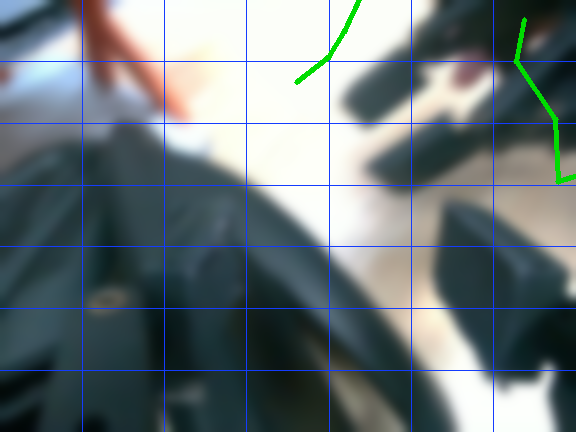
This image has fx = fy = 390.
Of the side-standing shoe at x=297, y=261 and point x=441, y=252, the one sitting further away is the side-standing shoe at x=297, y=261.
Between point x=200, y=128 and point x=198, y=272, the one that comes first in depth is point x=198, y=272.
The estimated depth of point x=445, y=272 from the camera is 0.098 metres.
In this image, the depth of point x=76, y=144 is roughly 0.250 metres.
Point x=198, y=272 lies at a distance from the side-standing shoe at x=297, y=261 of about 0.081 metres.
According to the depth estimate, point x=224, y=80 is 0.355 metres from the camera.
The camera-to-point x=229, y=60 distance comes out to 0.375 metres.
